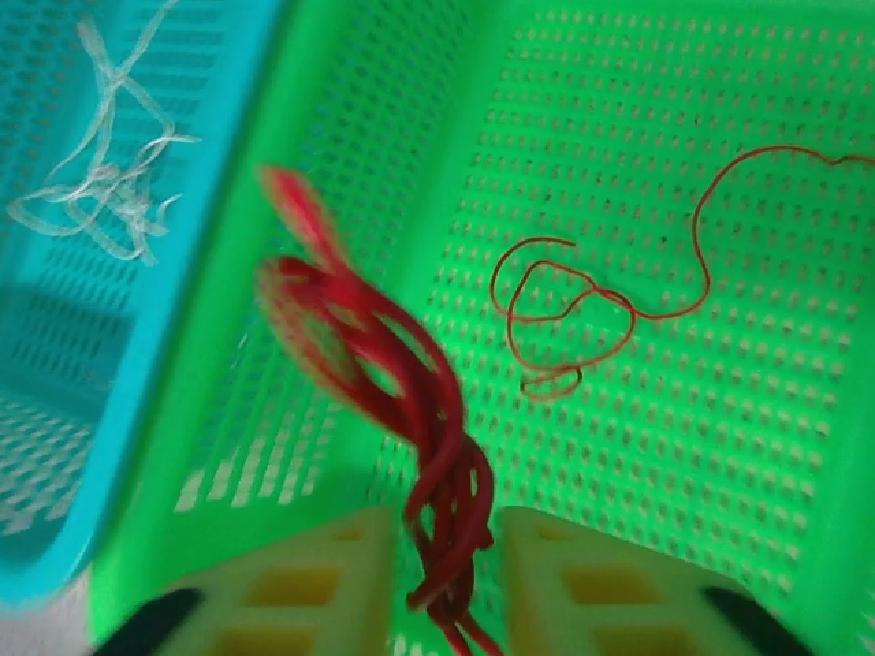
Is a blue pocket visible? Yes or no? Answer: No
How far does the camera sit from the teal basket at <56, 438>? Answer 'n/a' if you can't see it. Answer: 9.9 inches
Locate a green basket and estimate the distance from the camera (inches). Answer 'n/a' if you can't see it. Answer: <766, 451>, 7.9 inches
